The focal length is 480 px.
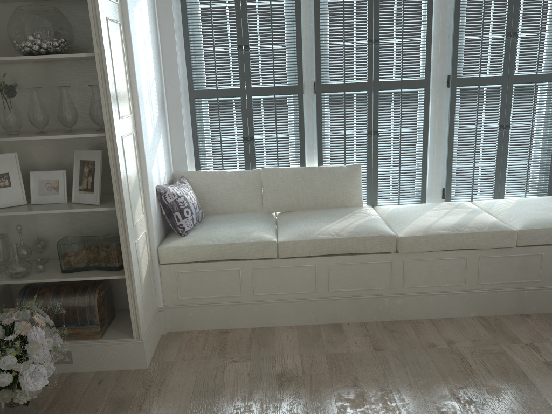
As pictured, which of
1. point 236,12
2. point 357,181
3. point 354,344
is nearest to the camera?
point 354,344

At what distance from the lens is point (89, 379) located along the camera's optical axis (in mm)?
2768

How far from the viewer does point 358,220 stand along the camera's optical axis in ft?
10.9

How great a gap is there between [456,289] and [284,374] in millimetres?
1333

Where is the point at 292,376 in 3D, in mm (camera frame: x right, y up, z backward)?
(96, -959, -2704)

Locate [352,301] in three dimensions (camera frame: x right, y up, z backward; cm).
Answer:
(51, -63, -323)

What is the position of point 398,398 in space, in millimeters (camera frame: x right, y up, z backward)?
(635, -993, -2485)

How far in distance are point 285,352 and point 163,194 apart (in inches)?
51.0

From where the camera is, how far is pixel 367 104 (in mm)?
3629

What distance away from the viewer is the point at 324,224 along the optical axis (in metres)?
3.30

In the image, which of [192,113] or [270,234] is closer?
[270,234]

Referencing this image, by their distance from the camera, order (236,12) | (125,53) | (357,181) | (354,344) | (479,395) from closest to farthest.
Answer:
(479,395) < (125,53) < (354,344) < (236,12) < (357,181)

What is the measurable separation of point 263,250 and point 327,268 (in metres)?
0.44

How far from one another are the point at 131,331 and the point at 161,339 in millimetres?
332

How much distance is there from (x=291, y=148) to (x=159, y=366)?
189 centimetres

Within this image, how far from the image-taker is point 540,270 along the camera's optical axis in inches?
126

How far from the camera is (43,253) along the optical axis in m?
3.05

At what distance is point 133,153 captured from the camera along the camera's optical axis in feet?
9.21

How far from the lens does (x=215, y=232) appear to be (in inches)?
127

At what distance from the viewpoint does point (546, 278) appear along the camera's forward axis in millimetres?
3215

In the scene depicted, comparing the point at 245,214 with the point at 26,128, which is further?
the point at 245,214

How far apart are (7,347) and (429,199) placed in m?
3.09

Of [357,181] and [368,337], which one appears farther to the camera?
[357,181]
